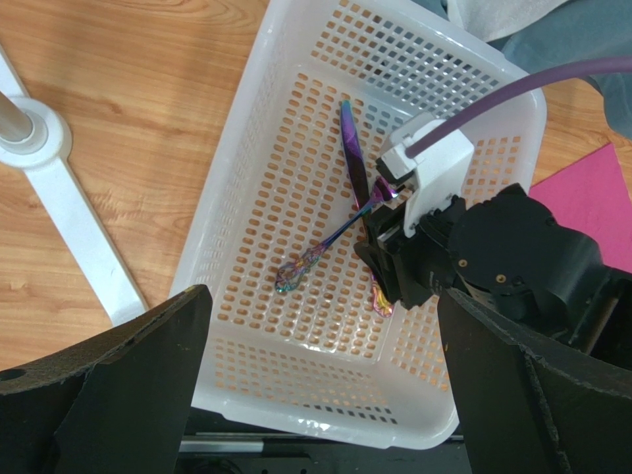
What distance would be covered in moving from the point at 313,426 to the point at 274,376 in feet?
0.191

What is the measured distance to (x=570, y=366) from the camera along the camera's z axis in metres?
0.078

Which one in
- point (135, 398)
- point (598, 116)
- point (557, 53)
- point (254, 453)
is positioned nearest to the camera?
point (135, 398)

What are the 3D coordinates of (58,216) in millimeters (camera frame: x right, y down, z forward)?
(-213, -17, 358)

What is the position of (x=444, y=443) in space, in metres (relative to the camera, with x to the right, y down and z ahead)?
(0.149, 0.240, 0.488)

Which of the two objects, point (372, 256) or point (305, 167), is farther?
point (305, 167)

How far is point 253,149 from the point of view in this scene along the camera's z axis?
392 mm

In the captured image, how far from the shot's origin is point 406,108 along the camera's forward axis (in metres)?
0.463

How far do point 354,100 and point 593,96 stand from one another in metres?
0.338

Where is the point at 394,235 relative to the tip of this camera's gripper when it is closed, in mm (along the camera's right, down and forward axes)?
(55, -22, 168)

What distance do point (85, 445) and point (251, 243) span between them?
351 millimetres

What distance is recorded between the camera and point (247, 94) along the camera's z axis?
31.1 centimetres

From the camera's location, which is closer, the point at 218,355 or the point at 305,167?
the point at 218,355

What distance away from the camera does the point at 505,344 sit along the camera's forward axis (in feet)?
0.302

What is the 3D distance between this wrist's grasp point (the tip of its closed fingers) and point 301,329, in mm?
298

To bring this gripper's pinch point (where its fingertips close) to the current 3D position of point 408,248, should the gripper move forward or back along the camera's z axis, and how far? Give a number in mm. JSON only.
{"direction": "forward", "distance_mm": 166}

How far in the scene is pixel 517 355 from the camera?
0.087 m

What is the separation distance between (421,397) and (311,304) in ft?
0.452

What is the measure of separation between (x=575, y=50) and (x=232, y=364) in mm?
395

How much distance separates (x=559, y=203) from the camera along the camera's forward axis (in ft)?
1.742

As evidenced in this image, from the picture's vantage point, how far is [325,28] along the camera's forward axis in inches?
14.76

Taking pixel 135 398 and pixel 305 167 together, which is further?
pixel 305 167

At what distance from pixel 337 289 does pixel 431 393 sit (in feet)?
0.443

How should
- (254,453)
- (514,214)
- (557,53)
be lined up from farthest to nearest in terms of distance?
(254,453), (557,53), (514,214)

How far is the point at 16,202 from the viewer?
0.363 metres

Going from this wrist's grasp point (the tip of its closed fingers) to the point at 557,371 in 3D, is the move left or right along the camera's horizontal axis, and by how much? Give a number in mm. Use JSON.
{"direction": "right", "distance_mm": 41}

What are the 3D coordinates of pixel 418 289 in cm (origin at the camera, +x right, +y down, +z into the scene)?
(8.4, 4.3, 34.6)
